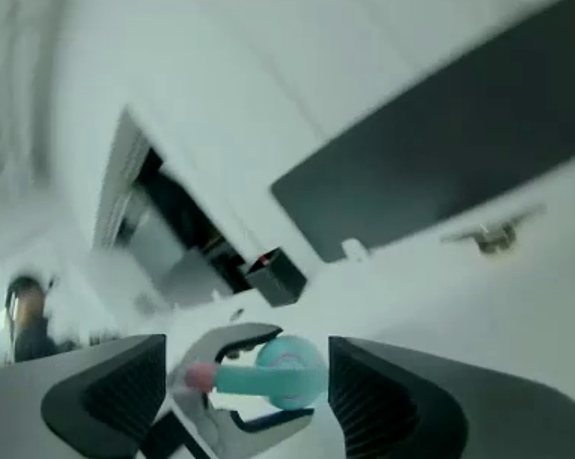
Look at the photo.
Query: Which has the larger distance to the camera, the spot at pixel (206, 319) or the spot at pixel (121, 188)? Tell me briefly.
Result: The spot at pixel (121, 188) is further.
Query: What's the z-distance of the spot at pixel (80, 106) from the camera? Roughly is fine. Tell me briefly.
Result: It's 956mm away.
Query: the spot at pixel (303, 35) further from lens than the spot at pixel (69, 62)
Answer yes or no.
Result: no
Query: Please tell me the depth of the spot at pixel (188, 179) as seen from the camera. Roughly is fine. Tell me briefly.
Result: It's roughly 852mm from the lens.
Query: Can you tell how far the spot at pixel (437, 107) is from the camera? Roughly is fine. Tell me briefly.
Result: 278mm from the camera.
